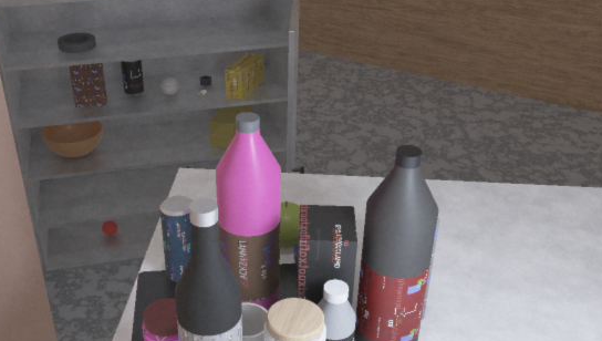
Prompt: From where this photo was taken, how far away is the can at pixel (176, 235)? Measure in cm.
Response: about 102.8 cm

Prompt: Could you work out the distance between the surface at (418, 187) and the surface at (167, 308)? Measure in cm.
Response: about 34.5 cm

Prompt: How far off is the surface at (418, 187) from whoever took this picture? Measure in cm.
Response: about 82.7 cm

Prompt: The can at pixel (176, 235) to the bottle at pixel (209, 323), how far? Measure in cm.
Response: about 28.8 cm

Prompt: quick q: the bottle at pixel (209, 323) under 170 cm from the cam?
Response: yes

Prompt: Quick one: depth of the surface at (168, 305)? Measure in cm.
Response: about 86.8 cm

